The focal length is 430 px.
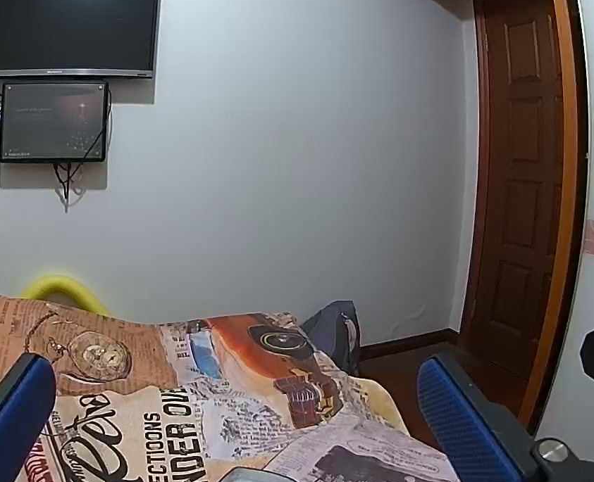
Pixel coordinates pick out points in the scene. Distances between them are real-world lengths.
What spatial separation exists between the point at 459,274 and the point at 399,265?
475 millimetres

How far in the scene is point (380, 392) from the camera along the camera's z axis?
2.680 ft

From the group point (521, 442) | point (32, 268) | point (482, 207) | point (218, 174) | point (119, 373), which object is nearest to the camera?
point (521, 442)

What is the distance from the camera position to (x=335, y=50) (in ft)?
6.046

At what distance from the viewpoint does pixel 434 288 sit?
237.6 cm

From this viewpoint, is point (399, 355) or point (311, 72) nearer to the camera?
point (311, 72)

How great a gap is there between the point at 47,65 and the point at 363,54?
4.576 feet

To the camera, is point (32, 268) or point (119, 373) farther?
point (32, 268)

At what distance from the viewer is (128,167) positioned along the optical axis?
1518mm

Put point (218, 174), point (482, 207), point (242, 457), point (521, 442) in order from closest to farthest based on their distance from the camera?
point (521, 442) < point (242, 457) < point (218, 174) < point (482, 207)

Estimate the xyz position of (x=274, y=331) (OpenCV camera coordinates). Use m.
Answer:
(-0.052, 0.221, 1.041)

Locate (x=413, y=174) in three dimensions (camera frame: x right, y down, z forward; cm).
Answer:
(60.7, -33.9, 215.7)

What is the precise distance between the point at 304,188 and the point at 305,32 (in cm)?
70.1

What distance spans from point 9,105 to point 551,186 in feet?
7.631

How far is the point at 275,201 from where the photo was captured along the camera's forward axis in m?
1.822

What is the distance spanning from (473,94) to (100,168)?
1.986 metres

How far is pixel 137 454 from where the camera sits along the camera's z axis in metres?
0.477

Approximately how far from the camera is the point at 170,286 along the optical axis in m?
1.668

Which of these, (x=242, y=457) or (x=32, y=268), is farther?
(x=32, y=268)

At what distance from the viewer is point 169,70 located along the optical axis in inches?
60.10

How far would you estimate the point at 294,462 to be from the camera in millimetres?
504

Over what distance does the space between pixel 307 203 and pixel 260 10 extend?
0.871m

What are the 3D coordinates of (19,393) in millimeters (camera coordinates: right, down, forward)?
(-64, 37, 82)
